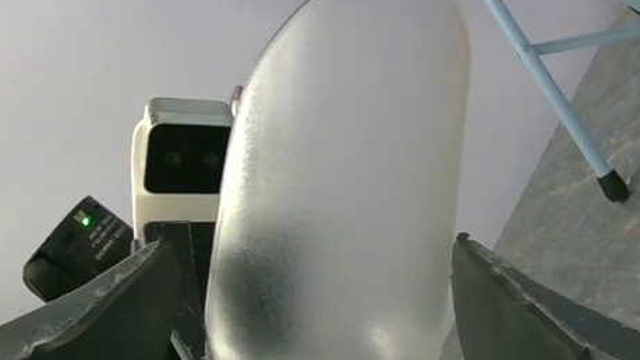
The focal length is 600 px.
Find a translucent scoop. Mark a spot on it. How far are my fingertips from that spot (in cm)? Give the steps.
Where the fingertips would meet: pixel (312, 254), depth ~ 15.0 cm
Translucent scoop: pixel (328, 288), depth ~ 14.0 cm
Forward = object depth - fingertip depth = 14.0 - 15.0 = -1.0 cm
Right of the fingertips ~ 0.4 cm
Down from the fingertips ~ 0.7 cm
Straight-line distance = sqrt(forward**2 + right**2 + down**2) = sqrt((-1.0)**2 + 0.4**2 + 0.7**2) = 1.3 cm
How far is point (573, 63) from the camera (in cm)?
83.9
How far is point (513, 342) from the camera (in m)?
0.103
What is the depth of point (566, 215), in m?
0.620
